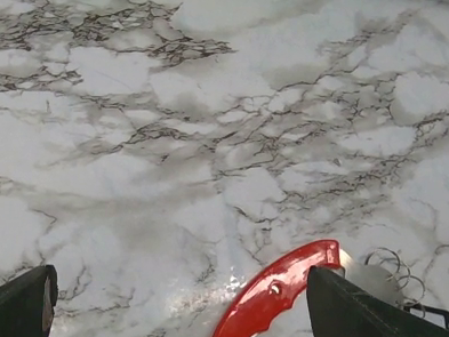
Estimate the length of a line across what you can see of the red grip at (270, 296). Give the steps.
Actual size ≈ 2.8 cm
Opposite edges: (253, 278), (284, 310)
Apparent size = √((284 − 253)² + (310 − 278)²) = 45 px
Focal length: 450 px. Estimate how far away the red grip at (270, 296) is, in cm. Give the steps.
Distance = focal length × actual size / apparent size = 450 × 2.8 / 45 = 28.0 cm
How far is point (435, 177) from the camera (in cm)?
35.7
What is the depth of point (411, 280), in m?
0.321
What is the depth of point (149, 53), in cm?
33.1
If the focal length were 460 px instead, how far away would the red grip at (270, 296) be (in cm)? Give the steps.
Distance = focal length × actual size / apparent size = 460 × 2.8 / 45 = 28.6 cm
